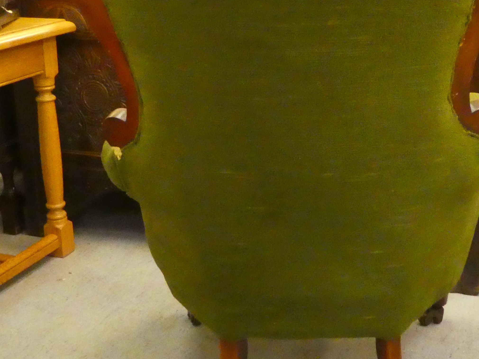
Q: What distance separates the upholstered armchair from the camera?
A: 168 cm.
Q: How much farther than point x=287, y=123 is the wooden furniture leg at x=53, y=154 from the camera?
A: 70 cm.
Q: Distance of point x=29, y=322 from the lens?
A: 223 cm.
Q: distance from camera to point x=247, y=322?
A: 186 cm.
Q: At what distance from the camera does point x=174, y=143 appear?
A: 177 cm.
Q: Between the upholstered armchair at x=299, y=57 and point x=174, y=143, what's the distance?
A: 25 cm.
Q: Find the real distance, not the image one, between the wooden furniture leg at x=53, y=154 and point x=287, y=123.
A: 86 cm.
